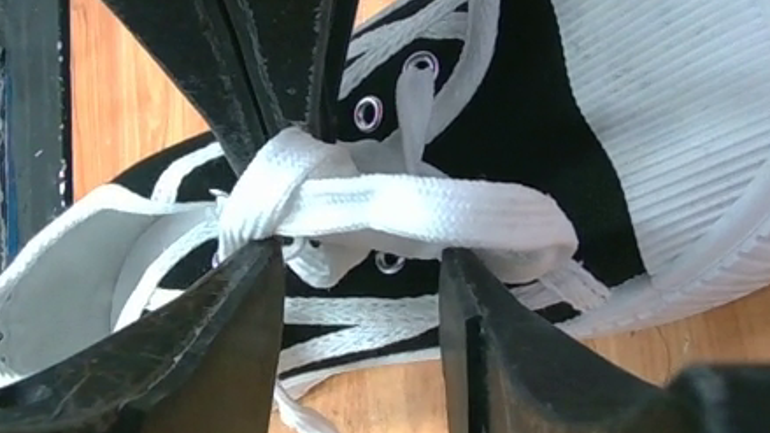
Counting only the direction the gripper points, the shoe near (630, 97) is ahead of the jaw tips by 1.5 cm.
For the fingers to line up with the shoe near (630, 97), the hand should shift 5.0 cm to the right.
